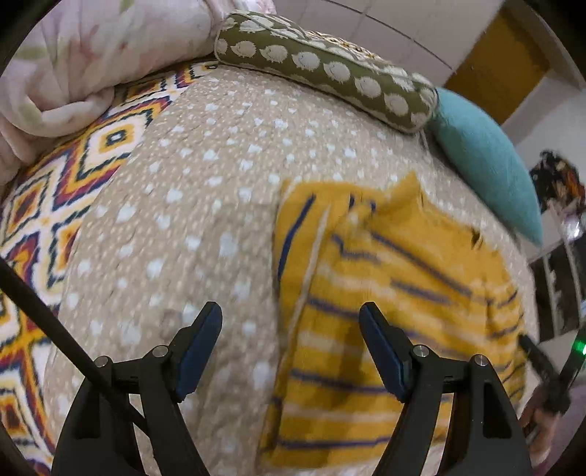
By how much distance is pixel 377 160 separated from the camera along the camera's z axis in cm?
27.7

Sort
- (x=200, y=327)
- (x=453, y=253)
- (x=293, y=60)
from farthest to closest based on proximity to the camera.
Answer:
(x=293, y=60), (x=453, y=253), (x=200, y=327)

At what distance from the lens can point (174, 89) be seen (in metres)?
0.246

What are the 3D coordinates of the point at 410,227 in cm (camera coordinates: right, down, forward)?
(11.7, -1.8, 19.9)

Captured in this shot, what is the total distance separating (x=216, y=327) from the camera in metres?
0.107

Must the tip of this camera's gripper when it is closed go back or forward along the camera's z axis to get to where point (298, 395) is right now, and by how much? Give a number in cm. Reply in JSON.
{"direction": "back", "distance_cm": 2.3}

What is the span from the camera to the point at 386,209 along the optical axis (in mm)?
187

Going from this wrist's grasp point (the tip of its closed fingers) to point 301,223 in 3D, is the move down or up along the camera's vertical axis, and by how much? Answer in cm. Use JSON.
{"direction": "up", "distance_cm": 5.1}

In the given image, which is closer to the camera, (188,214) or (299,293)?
(299,293)

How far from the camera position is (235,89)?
0.869ft

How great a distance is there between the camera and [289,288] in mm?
145

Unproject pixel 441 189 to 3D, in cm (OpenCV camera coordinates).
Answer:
(24.5, -9.2, 30.2)

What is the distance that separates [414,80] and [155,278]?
1.402 feet

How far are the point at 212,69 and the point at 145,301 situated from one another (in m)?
0.394

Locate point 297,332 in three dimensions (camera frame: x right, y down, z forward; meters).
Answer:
(0.004, 0.052, 0.128)

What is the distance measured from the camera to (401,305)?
14.7cm

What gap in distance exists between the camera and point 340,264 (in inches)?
5.79

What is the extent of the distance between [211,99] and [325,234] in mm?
240

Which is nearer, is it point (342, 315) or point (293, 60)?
point (342, 315)

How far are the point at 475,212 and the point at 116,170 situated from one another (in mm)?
522

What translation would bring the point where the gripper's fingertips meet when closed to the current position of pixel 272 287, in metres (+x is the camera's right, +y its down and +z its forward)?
(-0.013, -0.005, 0.030)

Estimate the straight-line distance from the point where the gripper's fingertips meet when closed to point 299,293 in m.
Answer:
0.012

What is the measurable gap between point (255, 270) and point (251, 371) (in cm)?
7.2

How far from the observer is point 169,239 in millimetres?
151

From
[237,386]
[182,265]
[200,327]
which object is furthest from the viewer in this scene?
[182,265]

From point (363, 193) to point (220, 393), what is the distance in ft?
0.697

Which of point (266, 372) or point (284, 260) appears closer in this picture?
point (266, 372)
